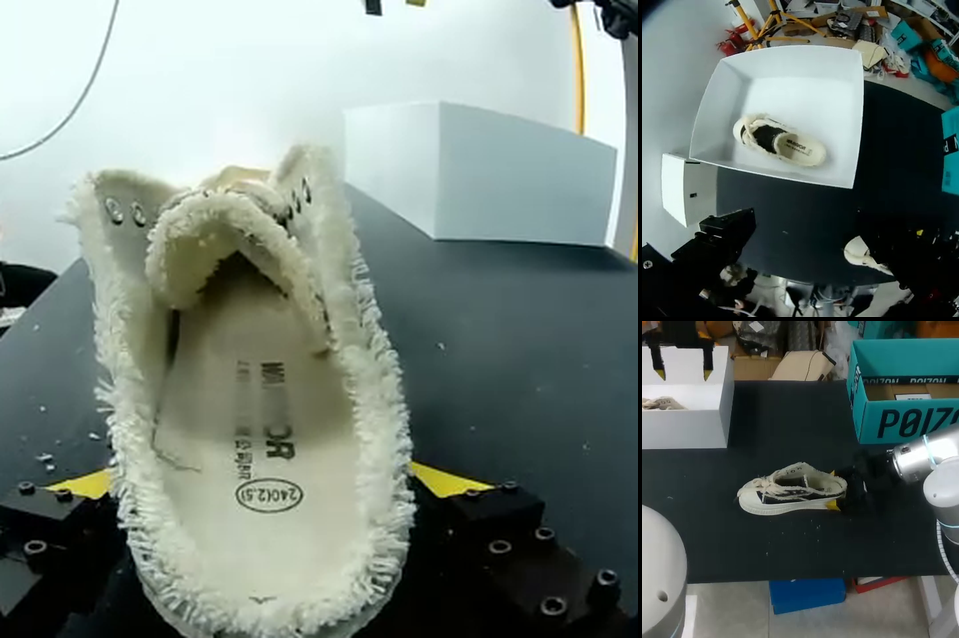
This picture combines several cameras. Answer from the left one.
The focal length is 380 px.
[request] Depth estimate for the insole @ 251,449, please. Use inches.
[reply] 4.1 inches
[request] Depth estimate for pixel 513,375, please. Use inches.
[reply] 6.9 inches
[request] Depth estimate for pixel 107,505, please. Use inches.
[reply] 2.9 inches
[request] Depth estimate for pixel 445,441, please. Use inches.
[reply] 5.5 inches
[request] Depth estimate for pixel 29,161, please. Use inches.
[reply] 45.9 inches
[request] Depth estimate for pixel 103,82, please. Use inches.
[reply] 43.3 inches
